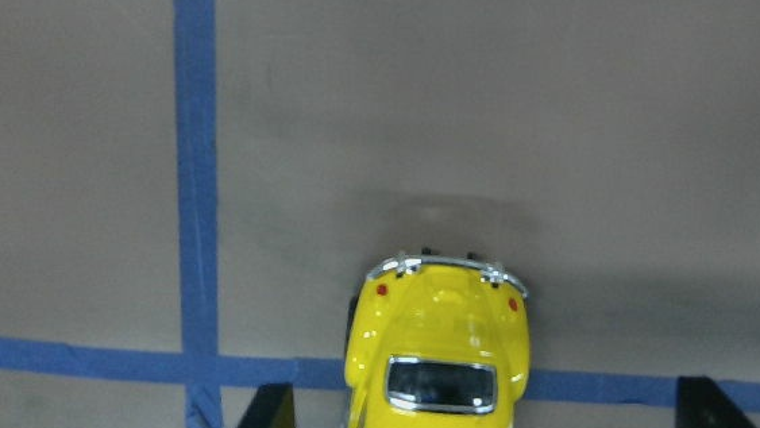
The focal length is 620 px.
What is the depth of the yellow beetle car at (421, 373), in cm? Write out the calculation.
Physical size ≈ 4.5 cm
Edges: (344, 368), (525, 380)
Apparent size = √((525 - 344)² + (380 - 368)²) = 181 px
Depth = focal length × physical size / apparent size = 620 × 4.5 / 181 = 15.4 cm
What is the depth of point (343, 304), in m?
0.17
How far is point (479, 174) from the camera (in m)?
0.17
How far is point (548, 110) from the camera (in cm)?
16.2
